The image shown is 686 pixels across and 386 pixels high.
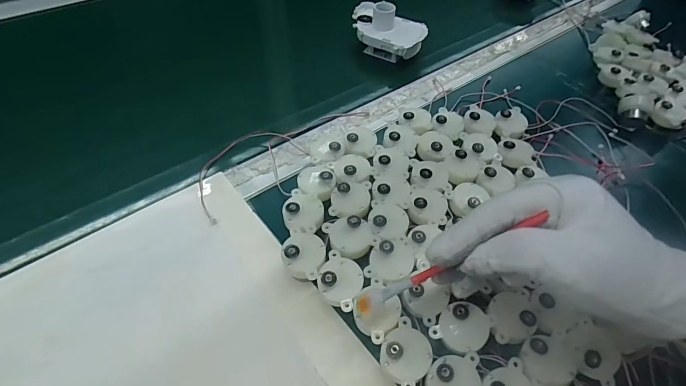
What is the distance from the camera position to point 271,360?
0.26 m

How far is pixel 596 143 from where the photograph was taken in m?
0.38

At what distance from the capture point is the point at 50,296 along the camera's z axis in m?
0.28

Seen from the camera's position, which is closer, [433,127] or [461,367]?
[461,367]

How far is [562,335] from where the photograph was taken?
0.797ft

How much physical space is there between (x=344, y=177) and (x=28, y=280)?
0.802 feet

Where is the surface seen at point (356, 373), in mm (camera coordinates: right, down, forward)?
(10, 119, 251)

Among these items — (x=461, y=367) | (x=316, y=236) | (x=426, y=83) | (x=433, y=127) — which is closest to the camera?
(x=461, y=367)

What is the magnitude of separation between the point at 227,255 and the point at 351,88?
0.87 metres

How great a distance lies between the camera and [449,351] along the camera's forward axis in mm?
239

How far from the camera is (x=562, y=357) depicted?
23.2cm

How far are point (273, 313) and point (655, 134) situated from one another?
0.43 metres

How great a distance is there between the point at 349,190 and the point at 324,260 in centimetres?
6.5

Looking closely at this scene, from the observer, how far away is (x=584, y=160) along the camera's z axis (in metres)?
0.38

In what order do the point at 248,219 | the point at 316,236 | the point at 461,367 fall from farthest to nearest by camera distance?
1. the point at 248,219
2. the point at 316,236
3. the point at 461,367

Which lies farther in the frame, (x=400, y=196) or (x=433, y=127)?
(x=433, y=127)

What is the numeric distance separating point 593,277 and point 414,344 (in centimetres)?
11.3

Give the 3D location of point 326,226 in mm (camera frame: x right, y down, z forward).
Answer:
(-12, 26, 295)

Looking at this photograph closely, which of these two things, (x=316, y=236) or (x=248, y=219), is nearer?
(x=316, y=236)

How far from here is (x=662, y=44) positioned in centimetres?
49.9

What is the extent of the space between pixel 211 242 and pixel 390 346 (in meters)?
0.17

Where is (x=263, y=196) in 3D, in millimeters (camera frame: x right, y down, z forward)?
(-69, 3, 341)

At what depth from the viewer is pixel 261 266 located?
300mm
